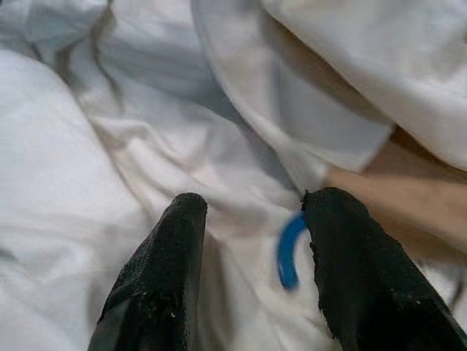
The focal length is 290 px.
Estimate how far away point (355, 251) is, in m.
0.07
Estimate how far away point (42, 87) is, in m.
0.13
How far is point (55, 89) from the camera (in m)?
0.13
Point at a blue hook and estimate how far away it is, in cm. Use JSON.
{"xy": [289, 253], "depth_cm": 10.2}
